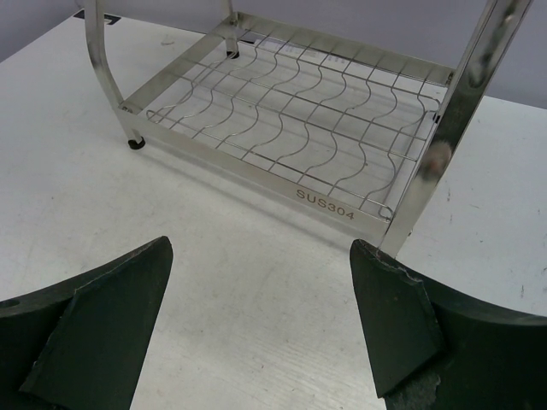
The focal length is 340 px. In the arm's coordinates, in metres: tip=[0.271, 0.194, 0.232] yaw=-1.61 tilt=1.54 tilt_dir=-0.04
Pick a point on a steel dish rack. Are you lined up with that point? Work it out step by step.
Steel dish rack: pixel (348, 127)
Where the gripper would land if lowered vertically: (278, 362)
Gap right in the image ~ 0.107 m
Gap up in the image ~ 0.320 m
Image right, in the arm's axes = (cos(yaw), sin(yaw)) = (cos(-1.61), sin(-1.61)) = (-0.039, -0.999)
Image up, in the arm's axes = (-sin(yaw), cos(yaw)) = (0.999, -0.039)
Move = gap right * image right + gap up * image up = 0.107 * (-0.039, -0.999) + 0.320 * (0.999, -0.039) = (0.316, -0.119) m
Goal = tip + move = (0.271, 0.194) + (0.316, -0.119) = (0.587, 0.075) m
Distance to move = sqrt(0.316**2 + (-0.119)**2) = 0.338 m
Lined up (within 0.02 m)? 0.338 >= 0.02, so no
